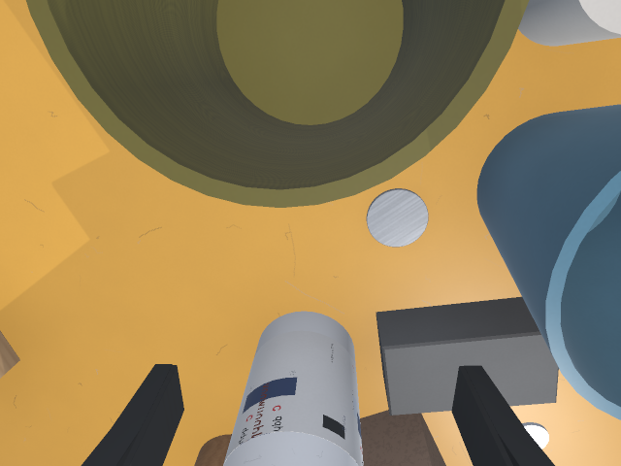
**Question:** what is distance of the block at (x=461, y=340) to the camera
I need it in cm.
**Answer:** The depth is 15.1 centimetres.

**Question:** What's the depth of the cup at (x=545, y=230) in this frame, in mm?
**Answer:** Approximately 87 millimetres.

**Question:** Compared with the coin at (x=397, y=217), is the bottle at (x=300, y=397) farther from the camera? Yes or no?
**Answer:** No

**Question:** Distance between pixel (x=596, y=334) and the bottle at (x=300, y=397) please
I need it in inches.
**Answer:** They're about 3.6 inches apart.

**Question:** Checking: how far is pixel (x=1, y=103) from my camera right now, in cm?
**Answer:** The camera is 15.4 centimetres from pixel (x=1, y=103).

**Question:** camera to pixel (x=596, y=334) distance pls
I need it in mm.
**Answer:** It's 116 millimetres away.

